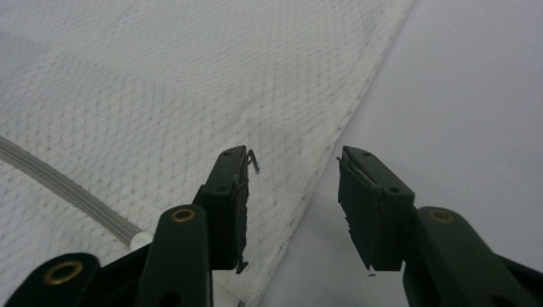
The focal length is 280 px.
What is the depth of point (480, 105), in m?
0.17
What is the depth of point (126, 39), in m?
0.22
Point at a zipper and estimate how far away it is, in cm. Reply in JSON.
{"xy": [64, 186], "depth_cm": 16.2}
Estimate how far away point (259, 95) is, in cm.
18.5
